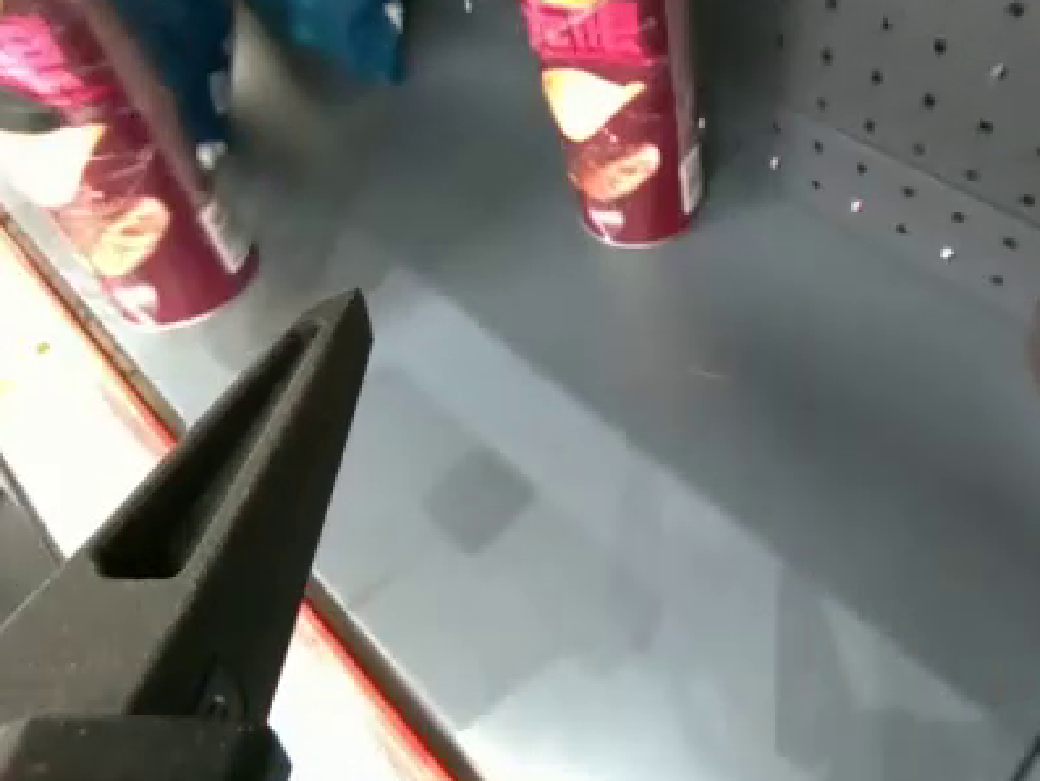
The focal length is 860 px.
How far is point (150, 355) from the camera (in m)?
0.432
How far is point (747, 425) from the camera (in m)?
0.377
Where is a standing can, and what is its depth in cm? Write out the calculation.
Location: (606, 48)
Edges: (539, 67), (689, 45)
Apparent size = √((689 - 539)² + (67 - 45)²) = 152 px
True size ≈ 6.3 cm
Depth = focal length × true size / apparent size = 860 × 6.3 / 152 = 35.6 cm
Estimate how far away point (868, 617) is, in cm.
32.7
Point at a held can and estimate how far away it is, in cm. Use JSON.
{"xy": [45, 90], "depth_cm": 27.7}
